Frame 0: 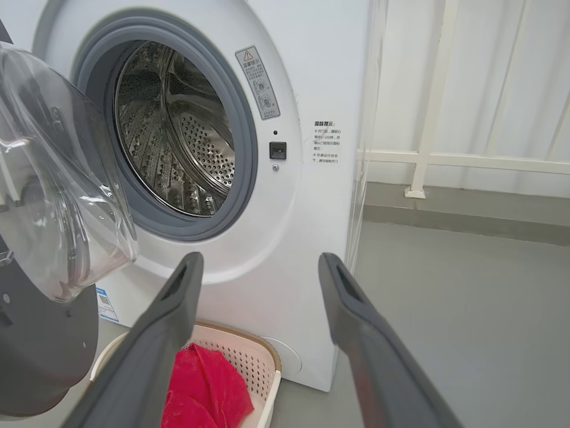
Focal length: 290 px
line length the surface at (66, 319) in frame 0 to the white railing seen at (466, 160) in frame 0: 116 cm
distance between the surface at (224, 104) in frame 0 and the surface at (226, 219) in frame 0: 17 cm
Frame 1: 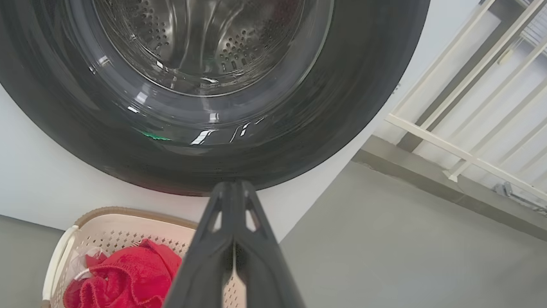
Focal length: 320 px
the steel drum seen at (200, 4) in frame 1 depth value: 38 cm
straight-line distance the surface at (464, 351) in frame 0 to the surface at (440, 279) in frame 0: 24 cm
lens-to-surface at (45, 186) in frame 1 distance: 44 cm
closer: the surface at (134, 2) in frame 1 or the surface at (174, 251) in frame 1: The surface at (134, 2) in frame 1
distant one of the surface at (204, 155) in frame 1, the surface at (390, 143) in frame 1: The surface at (390, 143) in frame 1
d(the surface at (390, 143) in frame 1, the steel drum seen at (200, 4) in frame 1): 153 cm
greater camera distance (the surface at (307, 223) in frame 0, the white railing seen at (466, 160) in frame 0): The white railing seen at (466, 160) in frame 0
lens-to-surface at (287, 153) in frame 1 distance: 42 cm
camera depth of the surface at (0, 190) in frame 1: 44 cm
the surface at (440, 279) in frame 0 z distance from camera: 84 cm
